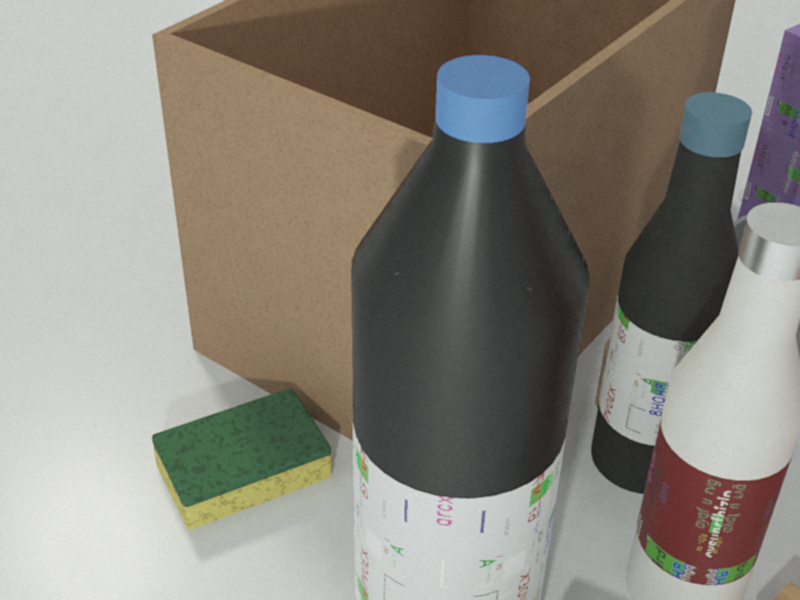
From the viewpoint of this shot, is the surface at [152, 118] under 470 millimeters away? Reply YES or NO.
=> NO
From the viewpoint of this shot, is the sponge at pixel [241, 457] under 2000 millimeters away? Reply YES or NO.
=> YES
From the viewpoint of this shot, is the surface at [196, 307] under 500 millimeters away? Reply YES or NO.
=> NO
From the viewpoint of this shot, is the bottle at pixel [670, 286] under 400 millimeters away? Reply YES or NO.
=> NO
From the viewpoint of this shot, is the surface at [762, 98] under 400 millimeters away? Reply YES or NO.
=> NO
From the viewpoint of this shot, is the surface at [355, 255] under 200 millimeters away? Reply YES or NO.
=> NO
For my depth test, please say which of the surface at [257, 273] and the surface at [529, 544] is the farther object.
=> the surface at [257, 273]
What depth would a depth sensor at the camera report for the surface at [265, 314]? Roughly is fine.
=> 656 millimeters
